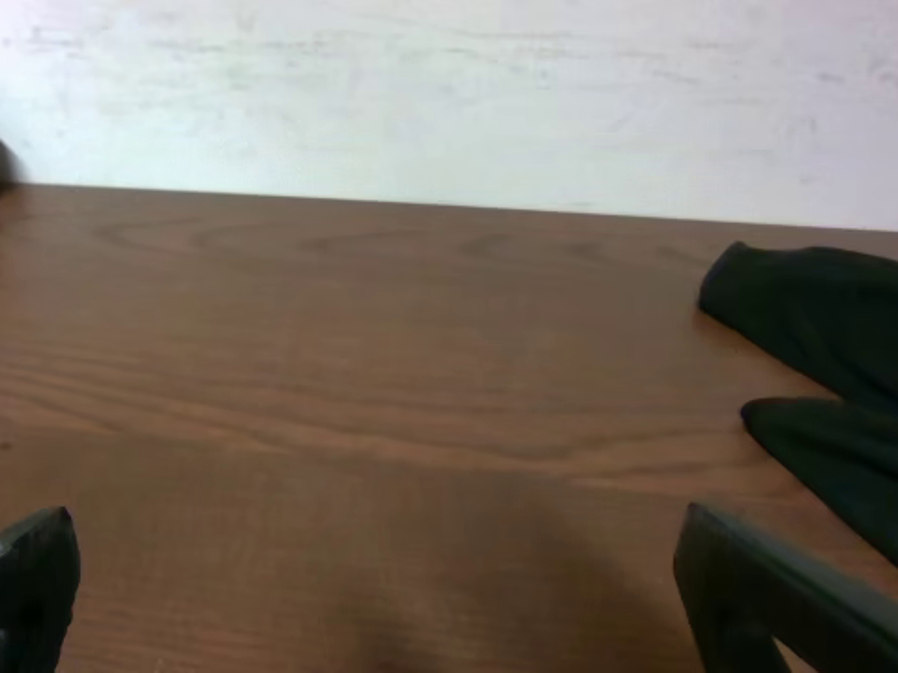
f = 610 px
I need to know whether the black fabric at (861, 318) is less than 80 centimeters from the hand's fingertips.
Yes
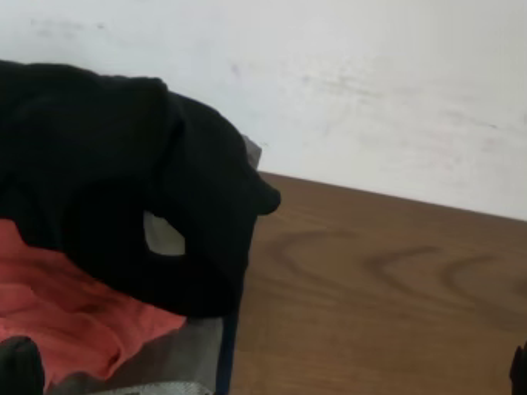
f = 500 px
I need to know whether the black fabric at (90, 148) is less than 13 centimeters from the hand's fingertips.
No
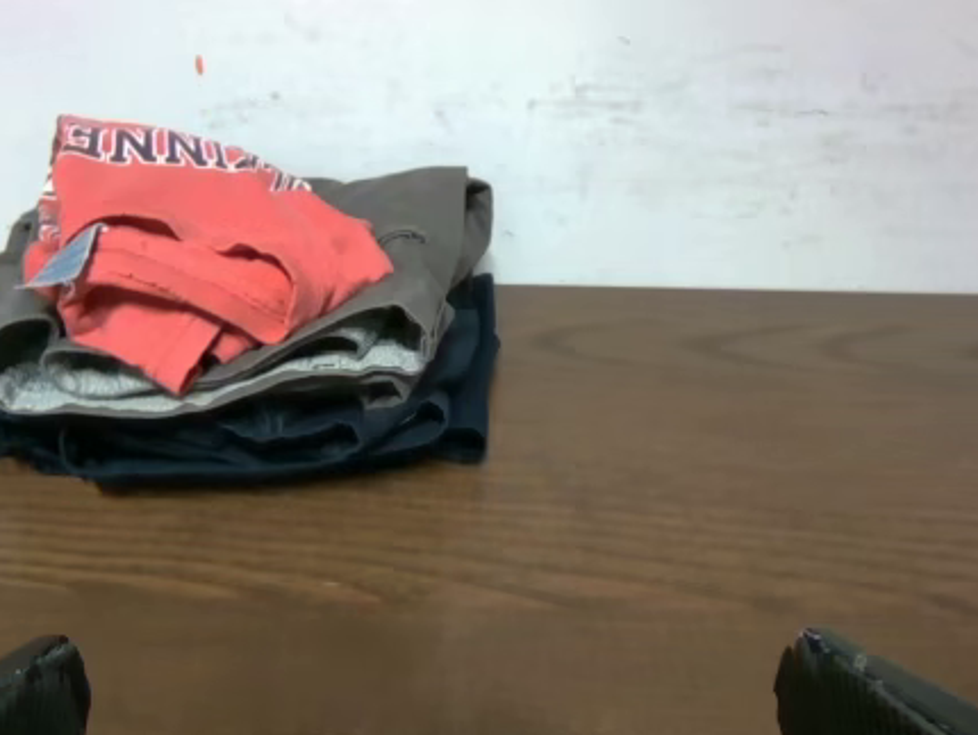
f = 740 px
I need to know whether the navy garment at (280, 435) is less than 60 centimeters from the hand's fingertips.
Yes
